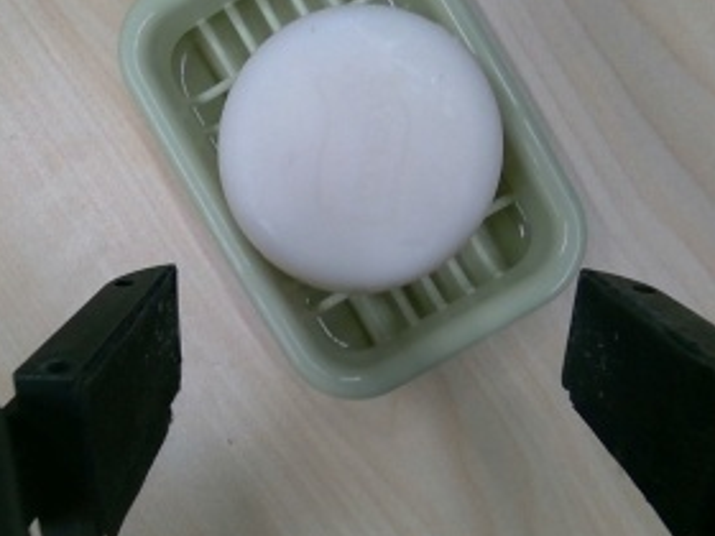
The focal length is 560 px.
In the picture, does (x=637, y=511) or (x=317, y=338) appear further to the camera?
(x=637, y=511)

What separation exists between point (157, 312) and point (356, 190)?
5.4cm

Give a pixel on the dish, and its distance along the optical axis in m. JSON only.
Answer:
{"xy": [547, 223], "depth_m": 0.148}

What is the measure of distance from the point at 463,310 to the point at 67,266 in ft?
0.413

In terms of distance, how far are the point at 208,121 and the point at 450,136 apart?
7.2 centimetres

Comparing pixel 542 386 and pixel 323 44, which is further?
pixel 542 386

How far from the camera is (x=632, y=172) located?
178 mm

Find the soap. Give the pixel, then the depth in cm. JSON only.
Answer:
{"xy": [361, 146], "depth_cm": 12.1}

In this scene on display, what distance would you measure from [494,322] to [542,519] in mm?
84

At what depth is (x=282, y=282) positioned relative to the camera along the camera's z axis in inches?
5.75

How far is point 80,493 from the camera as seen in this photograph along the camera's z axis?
0.066m

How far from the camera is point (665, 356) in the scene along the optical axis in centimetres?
7.6

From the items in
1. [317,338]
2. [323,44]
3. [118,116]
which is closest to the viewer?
[323,44]

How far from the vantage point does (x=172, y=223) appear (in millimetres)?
175

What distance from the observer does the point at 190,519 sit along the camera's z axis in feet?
0.601

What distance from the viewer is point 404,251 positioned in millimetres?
124

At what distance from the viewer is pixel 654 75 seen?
0.174 metres

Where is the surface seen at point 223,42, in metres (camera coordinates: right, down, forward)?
(-0.038, -0.064, 0.153)

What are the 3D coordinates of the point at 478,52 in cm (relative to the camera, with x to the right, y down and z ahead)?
(3.1, -5.5, 14.2)
